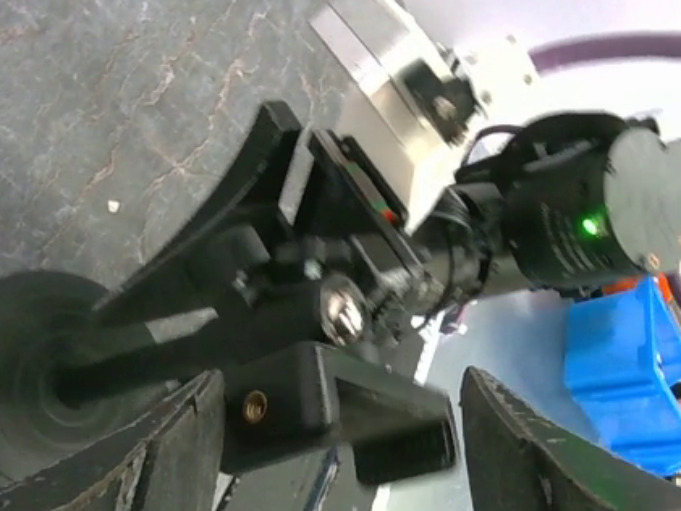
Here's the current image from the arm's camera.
Seen from the camera, point (600,306) lies further off than point (594,120) by about 56.3 centimetres.
Between point (28,308) and point (309,316), the one that lies farther from the camera is point (28,308).
The distance of point (532,209) from point (579,125) is about 3.7 centimetres.
In the real scene, point (309,316) and point (481,249) are separated by 11.6 centimetres, point to point.
A string stretched from point (600,306) to point (28,308) would measure 71.2 centimetres.
Point (532,209) is at a depth of 25.2 centimetres.
From the lens, point (481,249) is about 27.4 centimetres away.
